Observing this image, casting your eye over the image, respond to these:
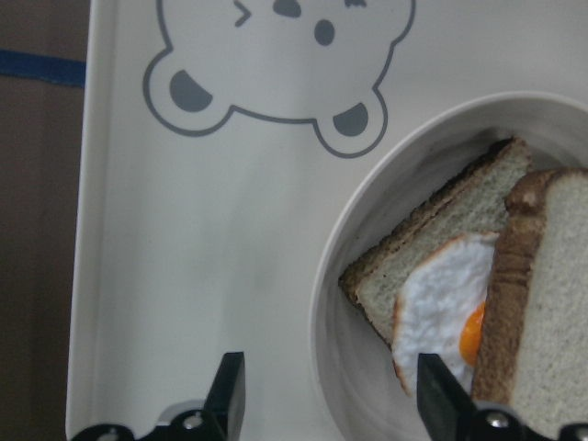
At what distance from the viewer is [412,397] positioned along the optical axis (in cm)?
20.4

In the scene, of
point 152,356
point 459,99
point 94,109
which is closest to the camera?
point 94,109

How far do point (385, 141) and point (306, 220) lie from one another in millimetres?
53

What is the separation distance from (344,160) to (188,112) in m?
0.072

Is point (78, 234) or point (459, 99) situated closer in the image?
point (78, 234)

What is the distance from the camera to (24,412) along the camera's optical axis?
175mm

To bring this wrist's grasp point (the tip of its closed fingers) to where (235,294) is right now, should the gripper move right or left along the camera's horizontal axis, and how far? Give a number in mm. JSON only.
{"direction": "left", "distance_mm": 40}

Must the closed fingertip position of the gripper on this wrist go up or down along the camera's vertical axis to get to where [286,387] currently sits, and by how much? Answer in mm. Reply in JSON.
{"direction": "down", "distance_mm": 22}

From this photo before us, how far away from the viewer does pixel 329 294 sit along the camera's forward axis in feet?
0.670

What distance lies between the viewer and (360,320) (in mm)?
211

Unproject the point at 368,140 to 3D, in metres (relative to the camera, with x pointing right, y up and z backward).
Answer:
(0.033, 0.037, -0.199)

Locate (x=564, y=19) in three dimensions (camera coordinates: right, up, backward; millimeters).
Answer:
(137, 103, -216)

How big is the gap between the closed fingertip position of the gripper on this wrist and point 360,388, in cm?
6.5

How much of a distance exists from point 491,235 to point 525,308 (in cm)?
3.5

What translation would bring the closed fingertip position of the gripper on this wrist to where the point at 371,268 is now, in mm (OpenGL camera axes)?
(22, 36, -37)

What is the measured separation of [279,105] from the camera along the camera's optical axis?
0.185 metres

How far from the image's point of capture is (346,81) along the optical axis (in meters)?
0.191

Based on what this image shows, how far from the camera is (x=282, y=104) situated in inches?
7.29

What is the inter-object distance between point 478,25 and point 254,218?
0.142m

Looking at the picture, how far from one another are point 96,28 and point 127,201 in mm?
67

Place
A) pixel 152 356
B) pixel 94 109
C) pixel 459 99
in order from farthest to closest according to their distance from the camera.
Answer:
pixel 459 99 → pixel 152 356 → pixel 94 109

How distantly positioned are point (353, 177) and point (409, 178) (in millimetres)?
29

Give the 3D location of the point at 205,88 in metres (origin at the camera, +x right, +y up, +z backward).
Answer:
(-0.038, 0.054, -0.176)

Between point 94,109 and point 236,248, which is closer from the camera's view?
point 94,109

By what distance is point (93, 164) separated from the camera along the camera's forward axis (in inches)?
6.55

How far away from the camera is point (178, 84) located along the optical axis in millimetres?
172

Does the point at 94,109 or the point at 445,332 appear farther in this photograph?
the point at 445,332
